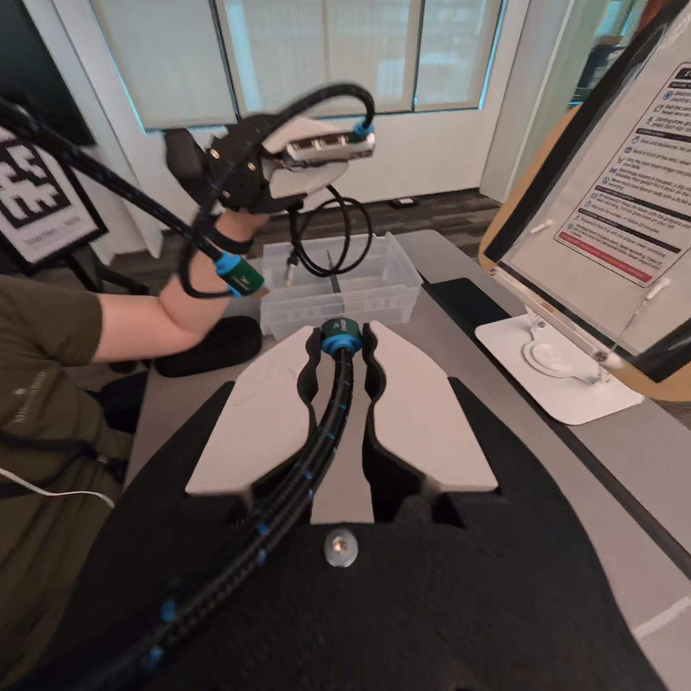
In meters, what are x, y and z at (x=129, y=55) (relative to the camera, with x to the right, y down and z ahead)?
(-1.447, -1.935, 1.938)

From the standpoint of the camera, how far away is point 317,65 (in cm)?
226.5

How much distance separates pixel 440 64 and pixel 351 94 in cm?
327.3

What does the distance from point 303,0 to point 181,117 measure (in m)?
1.181

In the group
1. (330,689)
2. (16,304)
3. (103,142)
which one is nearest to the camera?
(330,689)

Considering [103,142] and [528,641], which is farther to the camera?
[103,142]

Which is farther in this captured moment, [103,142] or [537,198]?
[103,142]

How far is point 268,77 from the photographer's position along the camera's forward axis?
7.278ft

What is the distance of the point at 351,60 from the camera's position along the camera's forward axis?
230.8cm

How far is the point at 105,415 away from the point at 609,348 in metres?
0.841

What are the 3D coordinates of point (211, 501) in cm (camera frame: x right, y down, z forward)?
(-2.8, 3.3, 6.1)

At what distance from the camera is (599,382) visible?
17.98 inches

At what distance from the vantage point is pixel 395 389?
9.0 cm

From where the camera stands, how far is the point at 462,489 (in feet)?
0.207

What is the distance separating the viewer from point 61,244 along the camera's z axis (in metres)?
0.726

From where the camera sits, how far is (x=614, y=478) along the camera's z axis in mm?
365

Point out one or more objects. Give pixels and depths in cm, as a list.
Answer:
- framed notice (628, 179): 32.1 cm
